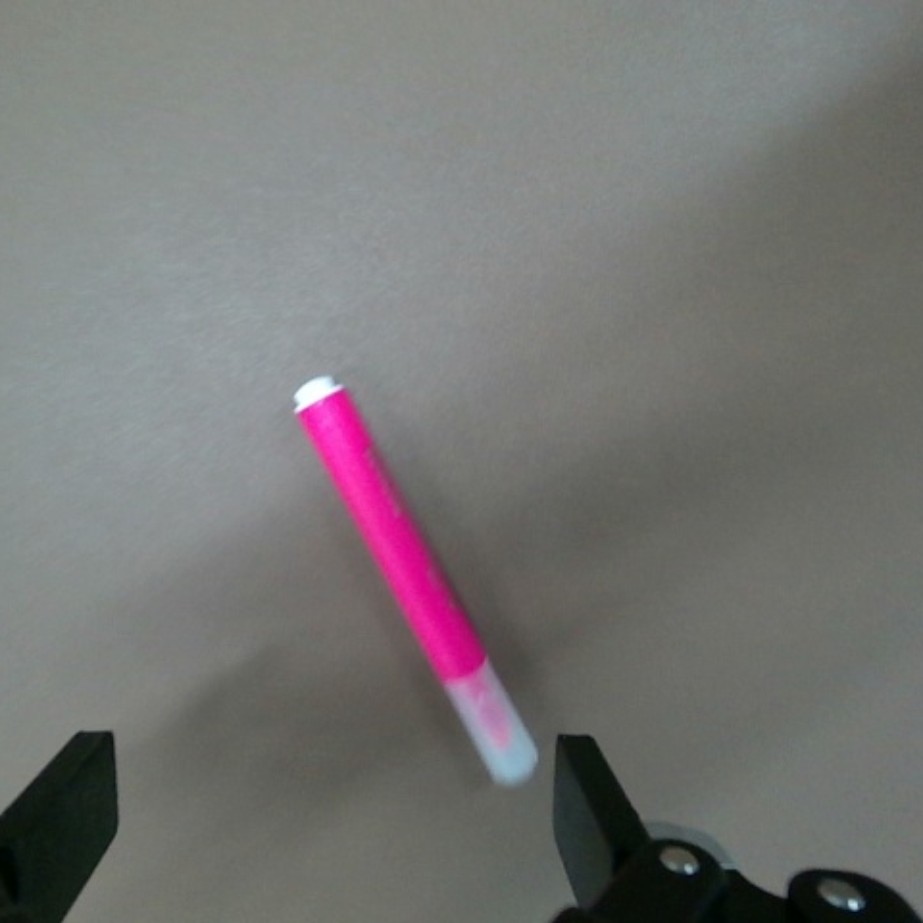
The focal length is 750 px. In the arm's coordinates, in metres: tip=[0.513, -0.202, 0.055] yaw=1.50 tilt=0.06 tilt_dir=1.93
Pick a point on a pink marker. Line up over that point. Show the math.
Pink marker: pixel (333, 424)
Going straight down, the gripper lands at: (339, 677)
Offset right in the picture: about 0.000 m
Offset up in the picture: about 0.072 m
Picture right, in the arm's axes = (cos(yaw), sin(yaw)) = (cos(1.50), sin(1.50)) = (0.071, 0.997)
Picture up, in the arm's axes = (-sin(yaw), cos(yaw)) = (-0.997, 0.071)
Move = offset right * picture right + offset up * picture up = 0.000 * (0.071, 0.997) + 0.072 * (-0.997, 0.071) = (-0.072, 0.005) m
New position = tip + move = (0.513, -0.202) + (-0.072, 0.005) = (0.441, -0.197) m
Length of the move = sqrt((-0.072)^2 + 0.005^2) = 0.072 m
Lined up before moving (within 0.02 m)? 0.072 >= 0.02, so no
